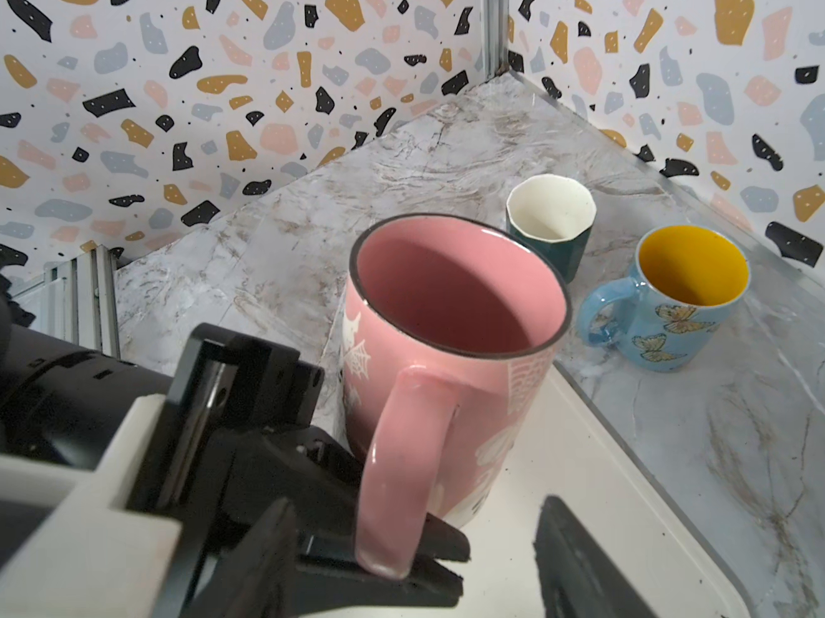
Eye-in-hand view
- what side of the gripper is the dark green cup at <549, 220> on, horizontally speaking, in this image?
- right
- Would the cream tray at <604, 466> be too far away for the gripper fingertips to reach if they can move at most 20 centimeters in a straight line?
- yes
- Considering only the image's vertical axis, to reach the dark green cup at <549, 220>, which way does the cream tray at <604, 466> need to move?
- up
